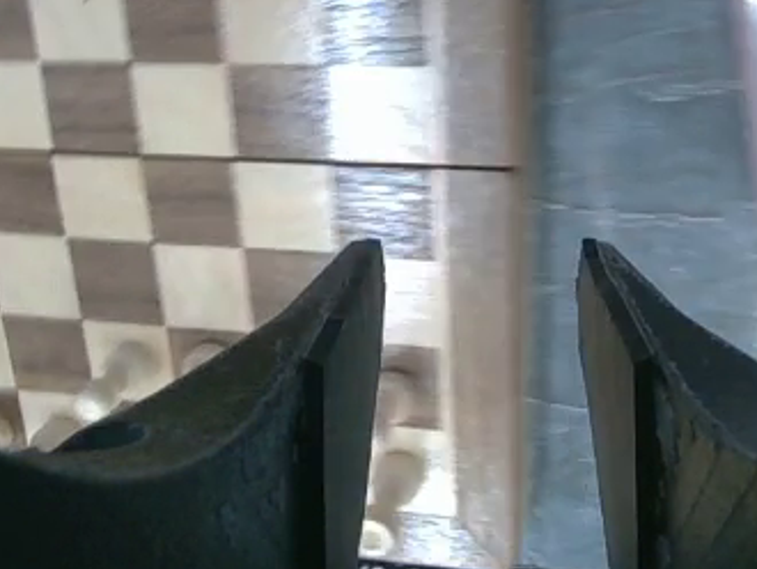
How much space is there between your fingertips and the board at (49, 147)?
approx. 189 mm

